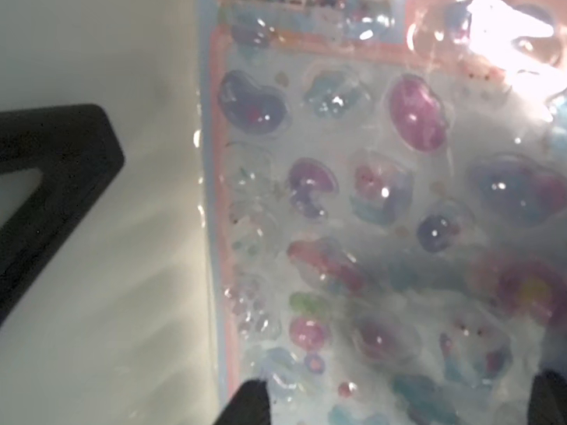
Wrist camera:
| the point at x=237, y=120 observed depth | 0.121 m |
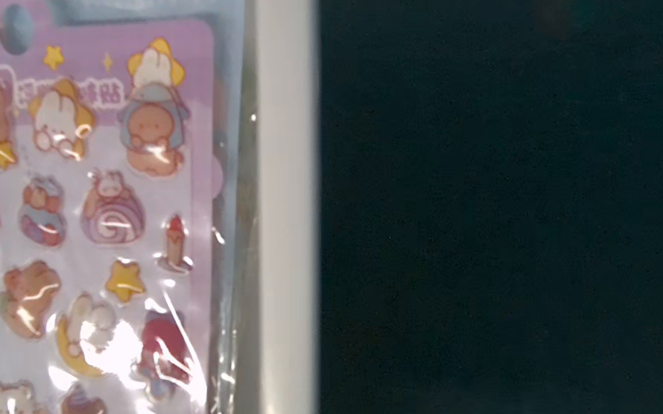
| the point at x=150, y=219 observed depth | 0.109 m |
